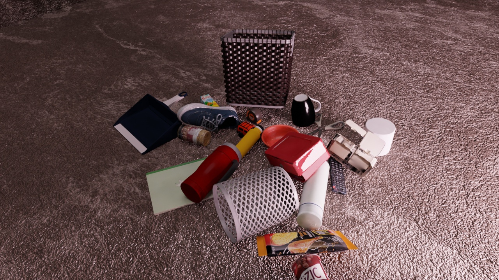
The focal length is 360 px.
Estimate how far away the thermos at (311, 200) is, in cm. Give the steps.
Edge pixels: (325, 161), (312, 230)
Physical span across the view: about 19.5 cm
Span in pixels = sqrt((325 - 312)^2 + (230 - 161)^2) = 70 px
Distance = focal length * physical span / span in pixels = 360 * 19.5 / 70 = 100.3 cm
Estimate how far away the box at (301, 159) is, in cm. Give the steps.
Edge pixels: (286, 171), (320, 138)
Physical span across the view: about 14.3 cm
Span in pixels = sqrt((320 - 286)^2 + (171 - 138)^2) = 47 px
Distance = focal length * physical span / span in pixels = 360 * 14.3 / 47 = 109.5 cm
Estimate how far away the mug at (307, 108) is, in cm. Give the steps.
Edge pixels: (306, 94), (306, 126)
Physical span across the view: about 11.7 cm
Span in pixels = 126 - 94 = 32 px
Distance = focal length * physical span / span in pixels = 360 * 11.7 / 32 = 131.6 cm
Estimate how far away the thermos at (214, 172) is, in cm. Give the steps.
Edge pixels: (237, 148), (187, 198)
Physical span across the view: about 21.0 cm
Span in pixels = sqrt((237 - 187)^2 + (198 - 148)^2) = 71 px
Distance = focal length * physical span / span in pixels = 360 * 21.0 / 71 = 106.5 cm
